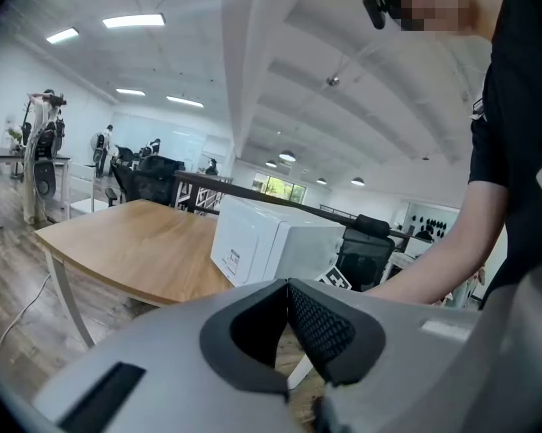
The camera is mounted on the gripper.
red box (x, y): not in view
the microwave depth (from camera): 14.0 in
